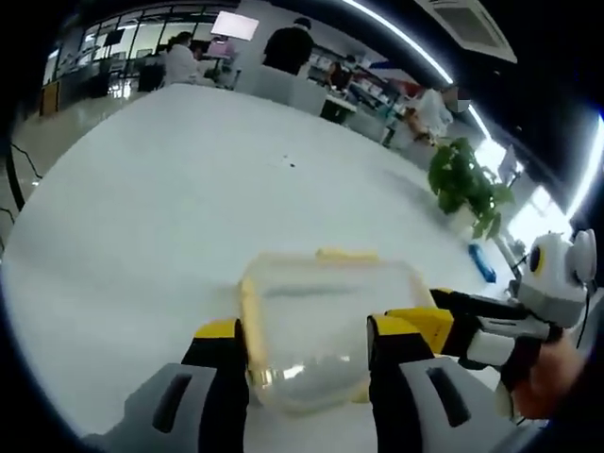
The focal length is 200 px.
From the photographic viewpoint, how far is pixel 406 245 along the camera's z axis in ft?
1.20

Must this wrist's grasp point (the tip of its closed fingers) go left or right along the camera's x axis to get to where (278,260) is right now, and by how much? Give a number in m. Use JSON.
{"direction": "left", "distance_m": 0.028}

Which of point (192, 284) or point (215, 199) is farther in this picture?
point (215, 199)

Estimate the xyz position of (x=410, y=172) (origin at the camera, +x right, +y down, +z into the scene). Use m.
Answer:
(0.530, -0.282, 0.918)

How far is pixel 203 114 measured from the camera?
16.24 inches

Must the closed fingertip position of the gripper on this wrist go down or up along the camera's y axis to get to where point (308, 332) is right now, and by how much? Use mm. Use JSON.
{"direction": "down", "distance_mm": 49}

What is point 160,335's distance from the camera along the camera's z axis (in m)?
0.11

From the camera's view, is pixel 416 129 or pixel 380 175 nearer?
pixel 380 175

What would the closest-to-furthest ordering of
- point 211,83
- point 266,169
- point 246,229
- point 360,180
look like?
point 246,229 < point 266,169 < point 360,180 < point 211,83

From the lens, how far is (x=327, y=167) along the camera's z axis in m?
0.45

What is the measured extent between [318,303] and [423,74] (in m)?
5.33

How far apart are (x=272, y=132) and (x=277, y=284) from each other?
42.1 cm

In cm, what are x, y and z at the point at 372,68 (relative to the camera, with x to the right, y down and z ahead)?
(156.3, -384.3, 354.8)

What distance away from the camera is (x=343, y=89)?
10.988 ft

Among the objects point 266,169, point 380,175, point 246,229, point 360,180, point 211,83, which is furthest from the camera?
point 211,83

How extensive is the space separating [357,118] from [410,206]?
2.47m

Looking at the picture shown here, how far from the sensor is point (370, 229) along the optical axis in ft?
1.13

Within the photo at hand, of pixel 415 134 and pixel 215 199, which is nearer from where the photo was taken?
pixel 215 199

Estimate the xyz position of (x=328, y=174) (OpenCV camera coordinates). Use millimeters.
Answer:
(46, -116, 433)

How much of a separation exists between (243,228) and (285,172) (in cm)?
16.9

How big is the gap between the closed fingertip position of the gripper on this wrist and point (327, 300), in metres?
0.09

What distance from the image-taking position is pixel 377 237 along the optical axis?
337 millimetres

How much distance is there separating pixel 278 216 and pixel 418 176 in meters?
0.97

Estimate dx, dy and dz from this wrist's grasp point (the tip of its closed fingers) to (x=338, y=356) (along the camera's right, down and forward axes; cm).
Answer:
(3.1, 7.3, 3.6)

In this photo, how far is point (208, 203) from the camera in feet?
0.75

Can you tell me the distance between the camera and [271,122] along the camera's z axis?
1.772ft

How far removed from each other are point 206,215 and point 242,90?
2.628 ft
